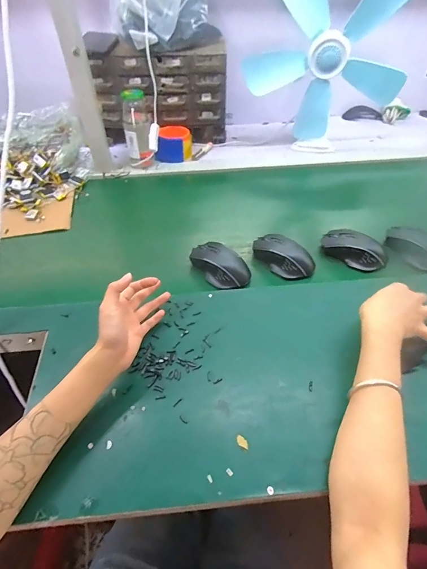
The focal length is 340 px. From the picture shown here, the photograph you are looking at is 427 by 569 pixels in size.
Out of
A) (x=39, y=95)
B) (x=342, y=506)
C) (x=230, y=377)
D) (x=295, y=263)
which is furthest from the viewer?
(x=39, y=95)

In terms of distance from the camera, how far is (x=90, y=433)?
0.418 meters

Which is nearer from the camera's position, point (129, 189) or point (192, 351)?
point (192, 351)

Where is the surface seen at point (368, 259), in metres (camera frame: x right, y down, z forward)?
(0.275, -0.045, 0.595)

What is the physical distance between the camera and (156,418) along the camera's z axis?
42.7 centimetres

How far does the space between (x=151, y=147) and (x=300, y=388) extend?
628 millimetres

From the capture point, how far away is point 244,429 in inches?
16.43

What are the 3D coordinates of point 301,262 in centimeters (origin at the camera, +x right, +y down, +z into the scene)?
(15.4, -3.8, 59.0)

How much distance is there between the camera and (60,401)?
0.375 metres

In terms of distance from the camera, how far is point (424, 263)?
0.589 m

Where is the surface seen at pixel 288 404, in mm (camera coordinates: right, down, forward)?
(98, 156, 436)

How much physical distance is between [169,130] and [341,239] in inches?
20.38

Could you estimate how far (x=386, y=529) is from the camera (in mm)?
312

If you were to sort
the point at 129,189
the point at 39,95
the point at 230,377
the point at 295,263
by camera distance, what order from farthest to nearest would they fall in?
the point at 39,95, the point at 129,189, the point at 295,263, the point at 230,377

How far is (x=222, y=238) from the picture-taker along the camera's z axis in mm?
713

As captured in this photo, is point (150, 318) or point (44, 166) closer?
point (150, 318)

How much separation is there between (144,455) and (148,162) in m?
0.672

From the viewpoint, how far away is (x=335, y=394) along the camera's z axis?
1.443ft

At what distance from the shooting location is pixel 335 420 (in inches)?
16.35

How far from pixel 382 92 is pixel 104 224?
0.694m

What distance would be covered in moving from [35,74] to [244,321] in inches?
47.93

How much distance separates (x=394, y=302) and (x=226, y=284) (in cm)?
25.2

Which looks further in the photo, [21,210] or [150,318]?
[21,210]
